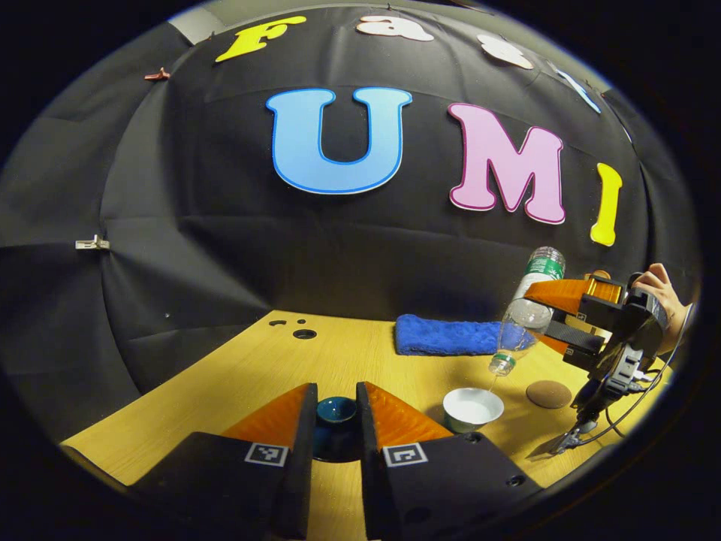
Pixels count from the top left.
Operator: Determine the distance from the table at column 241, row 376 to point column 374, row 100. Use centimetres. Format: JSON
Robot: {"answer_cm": 66.3}
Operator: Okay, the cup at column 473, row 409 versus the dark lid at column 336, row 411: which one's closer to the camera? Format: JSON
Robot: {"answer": "dark lid"}
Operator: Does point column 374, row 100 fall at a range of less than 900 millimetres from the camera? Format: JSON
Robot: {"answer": true}
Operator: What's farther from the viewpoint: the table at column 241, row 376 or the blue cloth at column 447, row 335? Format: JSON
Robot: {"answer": "blue cloth"}
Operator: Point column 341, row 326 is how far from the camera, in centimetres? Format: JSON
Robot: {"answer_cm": 57.8}
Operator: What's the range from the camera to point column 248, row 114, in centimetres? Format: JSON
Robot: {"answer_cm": 39.6}
